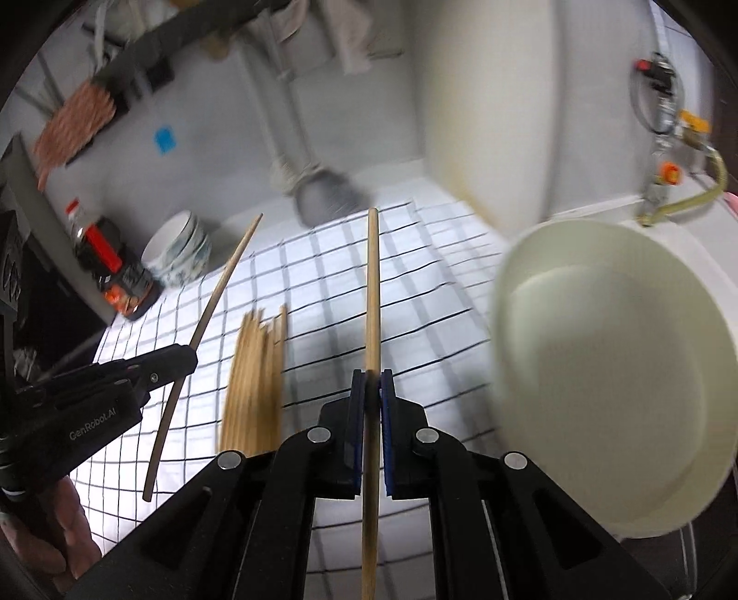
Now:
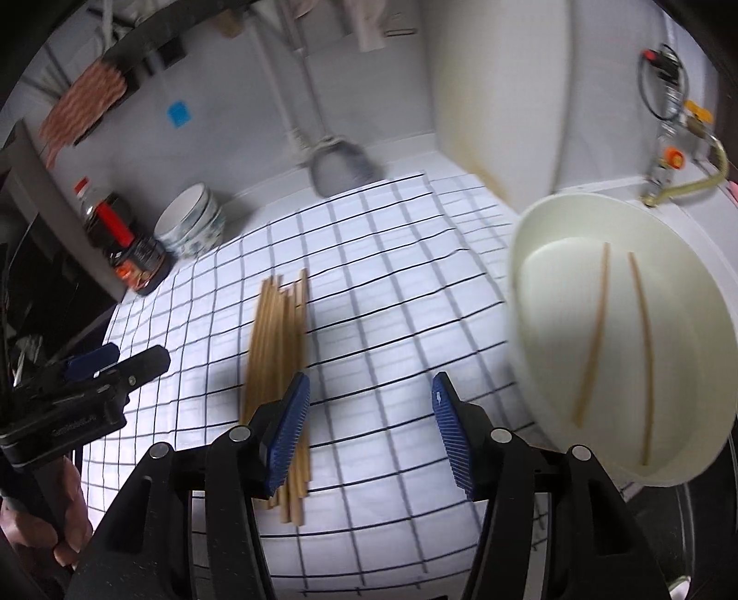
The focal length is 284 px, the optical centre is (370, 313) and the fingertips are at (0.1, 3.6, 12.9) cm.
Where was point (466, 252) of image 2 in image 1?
[451, 286]
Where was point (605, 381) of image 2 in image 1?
[594, 421]
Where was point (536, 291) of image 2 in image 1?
[522, 327]
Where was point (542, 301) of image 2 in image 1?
[528, 337]
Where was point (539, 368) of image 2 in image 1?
[523, 410]
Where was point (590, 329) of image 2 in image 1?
[578, 365]
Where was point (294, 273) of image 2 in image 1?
[275, 307]
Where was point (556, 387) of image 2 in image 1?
[542, 430]
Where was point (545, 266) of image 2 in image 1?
[533, 299]
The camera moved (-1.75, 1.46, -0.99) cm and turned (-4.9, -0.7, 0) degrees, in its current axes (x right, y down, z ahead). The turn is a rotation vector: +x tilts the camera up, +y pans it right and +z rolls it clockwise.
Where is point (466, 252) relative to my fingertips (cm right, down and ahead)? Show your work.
Match in image 1: (451, 286)
Lens distortion: too large to triangulate
Depth ≈ 29.9 cm
Right of the camera ≈ 10.7 cm
Down from the camera ≈ -6.8 cm
Offset = (right, down, depth) − fingertips = (10.7, -6.8, 29.9) − (0.1, 3.6, 12.9) = (10.6, -10.4, 17.0) cm
Between the fingers? no
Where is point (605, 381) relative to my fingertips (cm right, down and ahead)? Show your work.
Match in image 1: (594, 421)
Lens distortion: too large to triangulate
Depth ≈ 17.2 cm
Right of the camera ≈ 19.8 cm
Down from the camera ≈ 5.7 cm
Offset = (right, down, depth) − fingertips = (19.8, 5.7, 17.2) − (0.1, 3.6, 12.9) = (19.7, 2.1, 4.3) cm
Between the fingers? no
